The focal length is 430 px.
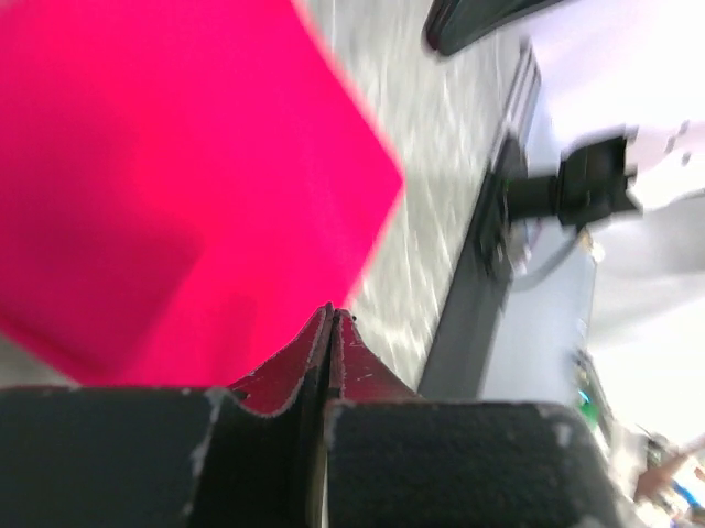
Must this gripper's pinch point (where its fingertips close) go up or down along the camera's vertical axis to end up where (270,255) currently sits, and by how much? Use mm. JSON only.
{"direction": "up", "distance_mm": 24}

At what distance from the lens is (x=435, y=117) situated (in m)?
0.42

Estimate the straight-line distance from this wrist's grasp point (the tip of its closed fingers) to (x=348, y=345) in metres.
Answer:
0.04

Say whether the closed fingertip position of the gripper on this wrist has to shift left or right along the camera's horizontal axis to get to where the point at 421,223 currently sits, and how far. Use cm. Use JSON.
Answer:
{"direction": "right", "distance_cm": 7.1}

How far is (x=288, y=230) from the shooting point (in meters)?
0.25

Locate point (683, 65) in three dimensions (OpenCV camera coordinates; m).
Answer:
(0.472, -0.286, 0.605)

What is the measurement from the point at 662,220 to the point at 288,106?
0.99 metres

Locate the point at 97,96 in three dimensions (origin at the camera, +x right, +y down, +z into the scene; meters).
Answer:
(-0.103, -0.070, 0.174)

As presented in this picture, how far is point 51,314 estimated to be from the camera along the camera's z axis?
0.16 m

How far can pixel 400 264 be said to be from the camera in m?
0.37

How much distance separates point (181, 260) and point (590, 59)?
27.54 inches

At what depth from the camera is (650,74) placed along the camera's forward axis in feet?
2.07

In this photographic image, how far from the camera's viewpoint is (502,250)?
52.6cm

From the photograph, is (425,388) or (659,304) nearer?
(425,388)

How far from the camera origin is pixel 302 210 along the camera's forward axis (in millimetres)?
259

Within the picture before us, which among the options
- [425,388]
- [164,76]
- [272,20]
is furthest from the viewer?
[425,388]

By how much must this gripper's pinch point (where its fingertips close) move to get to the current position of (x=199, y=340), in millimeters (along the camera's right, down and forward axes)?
(-65, 17, 52)

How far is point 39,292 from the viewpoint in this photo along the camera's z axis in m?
0.16

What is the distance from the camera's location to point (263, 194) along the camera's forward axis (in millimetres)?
237

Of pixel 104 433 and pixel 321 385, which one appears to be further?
pixel 321 385

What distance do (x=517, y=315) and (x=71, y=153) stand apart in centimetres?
54.7

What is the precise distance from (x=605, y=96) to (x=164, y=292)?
29.38 inches

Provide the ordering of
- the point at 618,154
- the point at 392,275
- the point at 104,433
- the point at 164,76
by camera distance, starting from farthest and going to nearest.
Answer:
the point at 618,154 → the point at 392,275 → the point at 164,76 → the point at 104,433

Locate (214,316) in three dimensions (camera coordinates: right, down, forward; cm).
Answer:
(-6.6, 2.4, 20.8)

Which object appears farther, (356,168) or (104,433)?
(356,168)

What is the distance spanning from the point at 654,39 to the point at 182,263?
70.9cm

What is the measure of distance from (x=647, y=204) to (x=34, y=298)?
492 millimetres
